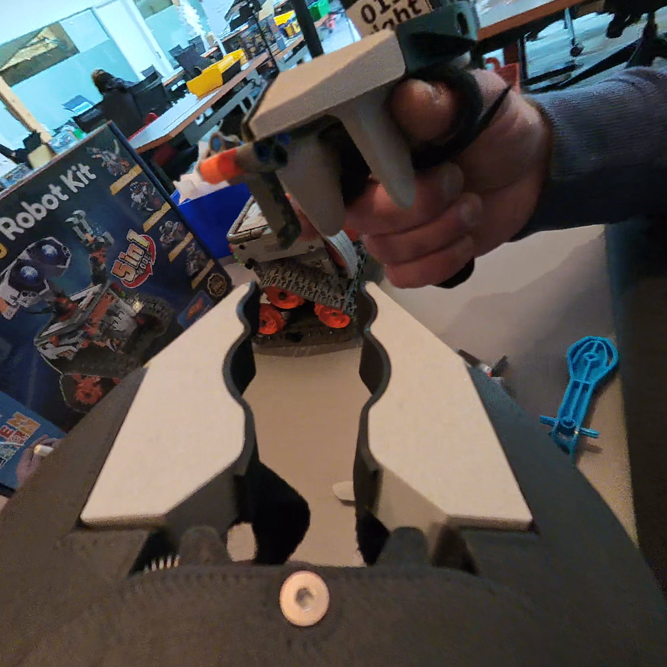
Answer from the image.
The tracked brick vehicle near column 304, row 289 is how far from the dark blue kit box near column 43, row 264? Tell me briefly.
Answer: ~9.4 inches
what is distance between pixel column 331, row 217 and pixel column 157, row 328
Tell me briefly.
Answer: Just about 12.6 inches.
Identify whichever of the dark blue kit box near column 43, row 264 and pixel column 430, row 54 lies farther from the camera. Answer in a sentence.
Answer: The dark blue kit box near column 43, row 264 is further away.
